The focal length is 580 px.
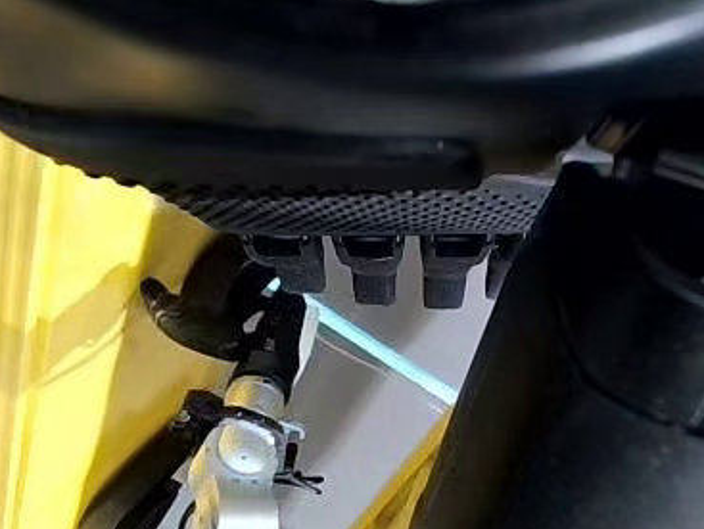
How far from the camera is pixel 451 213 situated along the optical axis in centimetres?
8.6

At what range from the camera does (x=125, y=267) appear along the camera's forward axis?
0.489 meters

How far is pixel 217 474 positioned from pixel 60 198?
0.221 m

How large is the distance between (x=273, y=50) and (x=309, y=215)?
0.045m

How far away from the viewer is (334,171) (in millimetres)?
64

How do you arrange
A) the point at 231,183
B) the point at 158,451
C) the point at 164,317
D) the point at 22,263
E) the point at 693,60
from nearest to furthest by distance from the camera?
1. the point at 693,60
2. the point at 231,183
3. the point at 22,263
4. the point at 164,317
5. the point at 158,451

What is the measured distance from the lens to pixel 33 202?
0.356 meters

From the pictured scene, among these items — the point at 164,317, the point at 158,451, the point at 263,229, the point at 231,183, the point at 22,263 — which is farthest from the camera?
the point at 158,451

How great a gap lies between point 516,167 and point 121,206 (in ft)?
1.337

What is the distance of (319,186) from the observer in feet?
0.238

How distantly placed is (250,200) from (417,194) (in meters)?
0.026

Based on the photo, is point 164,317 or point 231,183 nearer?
point 231,183

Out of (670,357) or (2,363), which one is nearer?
(670,357)

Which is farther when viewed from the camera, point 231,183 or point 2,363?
point 2,363

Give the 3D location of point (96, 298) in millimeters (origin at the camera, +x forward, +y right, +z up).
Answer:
(476, -193, -29)

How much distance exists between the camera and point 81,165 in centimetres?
7.1

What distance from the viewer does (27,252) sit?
376 millimetres

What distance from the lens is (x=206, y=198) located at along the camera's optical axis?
8.8cm

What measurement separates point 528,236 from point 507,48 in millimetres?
24

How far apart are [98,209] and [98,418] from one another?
0.293m

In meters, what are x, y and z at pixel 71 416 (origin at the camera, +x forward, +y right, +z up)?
(0.560, -0.256, -0.144)

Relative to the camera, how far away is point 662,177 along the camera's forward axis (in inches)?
2.03

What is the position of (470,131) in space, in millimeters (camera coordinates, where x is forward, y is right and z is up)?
(54, 11, 12)
